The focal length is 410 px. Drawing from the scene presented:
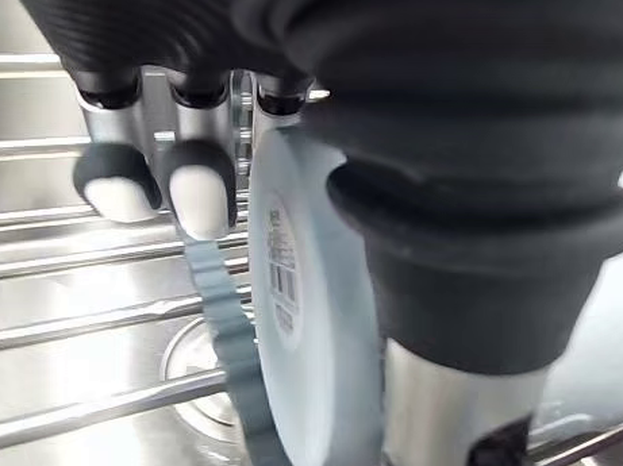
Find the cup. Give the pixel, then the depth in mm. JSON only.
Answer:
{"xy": [312, 318], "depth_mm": 106}

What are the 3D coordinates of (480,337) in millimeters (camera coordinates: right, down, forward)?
(26, 16, 64)

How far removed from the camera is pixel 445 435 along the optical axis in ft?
0.27

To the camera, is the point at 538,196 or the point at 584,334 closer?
the point at 538,196

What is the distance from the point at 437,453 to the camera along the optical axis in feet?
0.28

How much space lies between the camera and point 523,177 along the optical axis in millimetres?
51

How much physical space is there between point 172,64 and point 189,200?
42 mm

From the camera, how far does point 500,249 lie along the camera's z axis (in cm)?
5.4

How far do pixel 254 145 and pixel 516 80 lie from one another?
0.342ft

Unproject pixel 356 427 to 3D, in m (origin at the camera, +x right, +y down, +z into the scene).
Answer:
(0.011, 0.049, 0.105)

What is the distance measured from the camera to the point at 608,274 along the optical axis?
97 mm

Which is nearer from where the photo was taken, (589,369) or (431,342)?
(431,342)

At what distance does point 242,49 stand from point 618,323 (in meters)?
0.11

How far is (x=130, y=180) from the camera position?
0.11 m

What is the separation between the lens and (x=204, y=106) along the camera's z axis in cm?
10.7

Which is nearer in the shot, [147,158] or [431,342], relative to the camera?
[431,342]

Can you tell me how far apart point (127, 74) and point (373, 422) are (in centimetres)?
10.5

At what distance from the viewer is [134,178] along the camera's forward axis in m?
0.11
